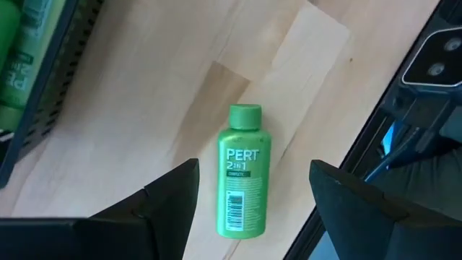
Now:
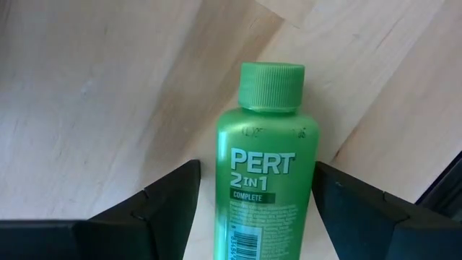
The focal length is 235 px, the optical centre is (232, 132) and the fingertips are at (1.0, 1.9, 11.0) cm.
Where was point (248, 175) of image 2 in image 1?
[236, 162]
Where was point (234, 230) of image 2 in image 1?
[229, 194]
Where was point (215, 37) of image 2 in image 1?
[214, 91]
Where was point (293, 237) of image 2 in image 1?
[261, 196]
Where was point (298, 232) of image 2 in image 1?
[264, 193]
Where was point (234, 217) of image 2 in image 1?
[228, 186]
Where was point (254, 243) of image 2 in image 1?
[240, 201]
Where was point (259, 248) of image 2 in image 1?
[243, 203]
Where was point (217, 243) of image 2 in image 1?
[219, 203]
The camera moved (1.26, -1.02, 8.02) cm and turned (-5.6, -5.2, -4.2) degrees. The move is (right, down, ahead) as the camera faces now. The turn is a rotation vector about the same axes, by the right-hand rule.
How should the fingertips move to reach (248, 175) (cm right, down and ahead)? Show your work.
In image 1: (236, 162)
Lens distortion: small
With the camera's turn undone = (236, 162) rotated by (5.6, 5.2, 4.2) degrees = (256, 140)
Parallax in y = 140 - 175 = -35 px
Pixels from centre = 140 - 132 = 8 px
Depth = (focal length · move down - pixels from centre · move ahead) / parallax = (235 · (-1.02) - 8 · 8.02) / (-35) = (-239.7 - 64.16) / (-35) = -303.86 / (-35) = 8.7 cm
Right of the camera = (x - centre x) · depth / focal length = (248 - 232) · 8.7 / 235 = 0.6 cm
Down from the camera = (y - centre y) · depth / focal length = (175 - 132) · 8.7 / 235 = 1.6 cm
From the fingertips = (right, down, depth) - fingertips = (0.6, 1.6, 8.7) - (1.0, 1.9, 11.0) = (-0.4, -0.3, -2.3) cm
Is that point where the fingertips would close? maybe
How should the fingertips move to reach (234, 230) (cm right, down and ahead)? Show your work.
In image 1: (229, 194)
Lens distortion: small
With the camera's turn undone = (229, 194) rotated by (5.6, 5.2, 4.2) degrees = (247, 170)
Parallax in y = 170 - 230 = -60 px
Pixels from centre = 170 - 132 = 38 px
Depth = (focal length · move down - pixels from centre · move ahead) / parallax = (235 · (-1.02) - 38 · 8.02) / (-60) = (-239.7 - 304.76) / (-60) = -544.46 / (-60) = 9.1 cm
Right of the camera = (x - centre x) · depth / focal length = (234 - 232) · 9.1 / 235 = 0.1 cm
Down from the camera = (y - centre y) · depth / focal length = (230 - 132) · 9.1 / 235 = 3.8 cm
From the fingertips = (right, down, depth) - fingertips = (0.1, 3.8, 9.1) - (1.0, 1.9, 11.0) = (-0.9, 1.9, -1.9) cm
Is that point where the fingertips would close? maybe
